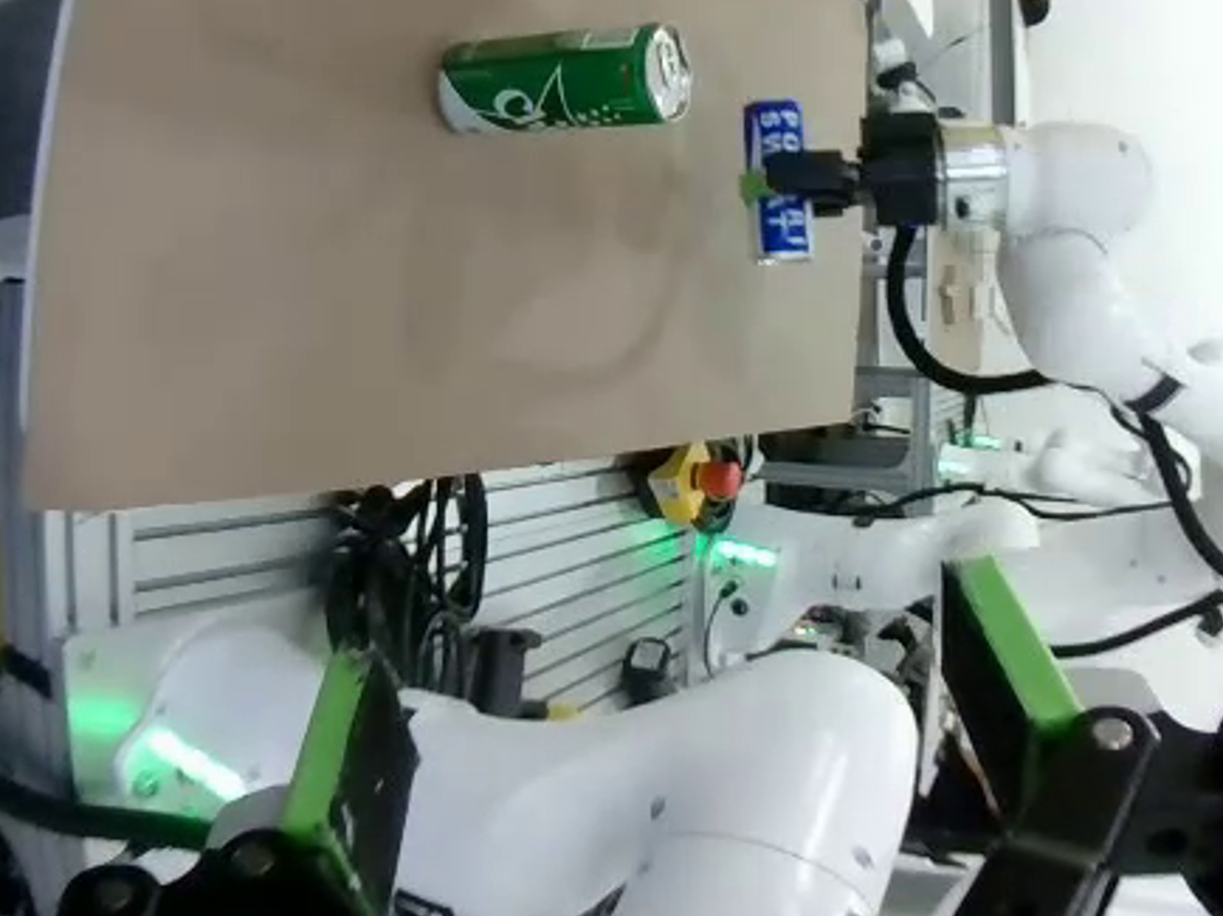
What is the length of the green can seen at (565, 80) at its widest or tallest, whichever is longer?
About 14.1 cm
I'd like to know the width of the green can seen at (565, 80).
About 5.0 cm
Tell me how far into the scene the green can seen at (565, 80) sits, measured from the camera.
About 51.4 cm
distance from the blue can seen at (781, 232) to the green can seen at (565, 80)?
About 35.9 cm
